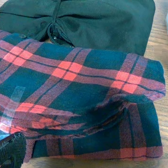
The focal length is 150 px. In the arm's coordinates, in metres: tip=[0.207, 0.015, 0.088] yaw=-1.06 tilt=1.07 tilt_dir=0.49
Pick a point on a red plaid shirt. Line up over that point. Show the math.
Red plaid shirt: pixel (61, 94)
Where the gripper would land: (90, 163)
Offset right in the image ≈ -0.037 m
Offset up in the image ≈ 0.069 m
Image right, in the arm's axes = (cos(yaw), sin(yaw)) = (cos(-1.06), sin(-1.06)) = (0.489, -0.872)
Image up, in the arm's axes = (-sin(yaw), cos(yaw)) = (0.872, 0.489)
Move = offset right × image right + offset up × image up = -0.037 × (0.489, -0.872) + 0.069 × (0.872, 0.489) = (0.042, 0.066) m
Target = tip + move = (0.207, 0.015) + (0.042, 0.066) = (0.249, 0.081) m
Length of the move = √(0.042² + 0.066²) = 0.078 m
Lined up before moving (within 0.02 m)? 0.078 ≥ 0.02, so no
